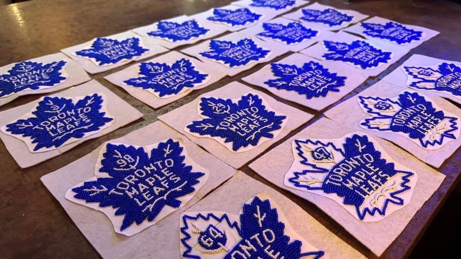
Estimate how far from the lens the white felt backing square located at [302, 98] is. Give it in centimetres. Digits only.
38.9

